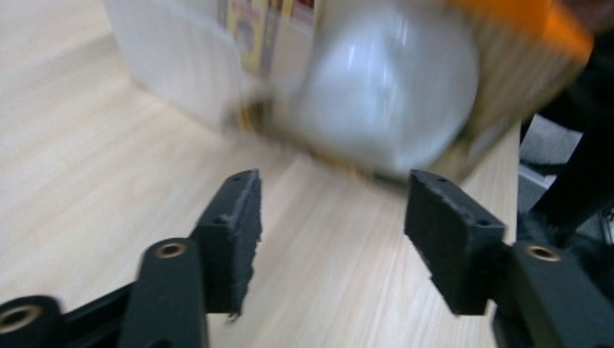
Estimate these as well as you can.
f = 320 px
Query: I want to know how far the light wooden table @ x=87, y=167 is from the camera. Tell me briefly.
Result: Approximately 20.0 centimeters.
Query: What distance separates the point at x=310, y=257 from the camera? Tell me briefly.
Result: 19.8 centimeters, roughly.
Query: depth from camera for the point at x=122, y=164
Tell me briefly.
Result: Somewhere near 20.6 centimeters.
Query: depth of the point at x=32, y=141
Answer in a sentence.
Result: I'd say 20.2 centimeters.
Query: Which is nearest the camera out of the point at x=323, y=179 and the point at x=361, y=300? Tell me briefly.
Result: The point at x=361, y=300.
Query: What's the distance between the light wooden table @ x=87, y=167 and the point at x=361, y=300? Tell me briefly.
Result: About 19.1 centimeters, straight-line.
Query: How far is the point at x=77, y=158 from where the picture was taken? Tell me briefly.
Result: Roughly 20.2 centimeters.
